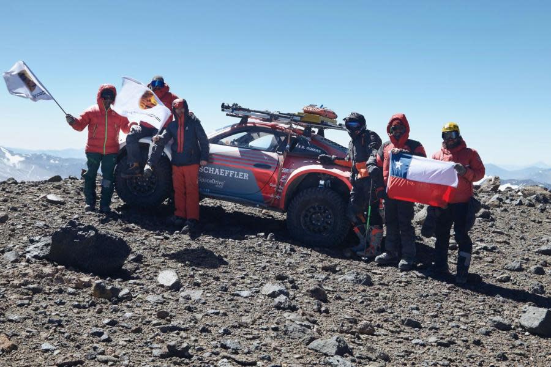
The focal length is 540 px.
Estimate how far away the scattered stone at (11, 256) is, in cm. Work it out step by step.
Endpoints: (3, 256), (18, 256)
True size: about 18.3 cm
Apparent size = 18 - 3 = 15 px
Depth = focal length * true size / apparent size = 540 * 18.3 / 15 = 658.8 cm
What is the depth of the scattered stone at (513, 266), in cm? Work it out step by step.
Endpoints: (504, 267), (523, 267)
True size: about 26.0 cm
Apparent size = 523 - 504 = 19 px
Depth = focal length * true size / apparent size = 540 * 26.0 / 19 = 738.9 cm
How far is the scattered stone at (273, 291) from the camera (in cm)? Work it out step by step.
Endpoints: (261, 290), (289, 293)
True size: about 30.1 cm
Apparent size = sqrt((289 - 261)^2 + (293 - 290)^2) = 28 px
Depth = focal length * true size / apparent size = 540 * 30.1 / 28 = 580.5 cm
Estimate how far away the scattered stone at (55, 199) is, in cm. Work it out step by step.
Endpoints: (45, 197), (65, 202)
True size: about 36.3 cm
Apparent size = sqrt((65 - 45)^2 + (202 - 197)^2) = 21 px
Depth = focal length * true size / apparent size = 540 * 36.3 / 21 = 933.4 cm
